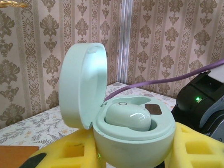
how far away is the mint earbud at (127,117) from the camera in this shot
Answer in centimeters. 7.0
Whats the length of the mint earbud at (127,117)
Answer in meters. 0.021
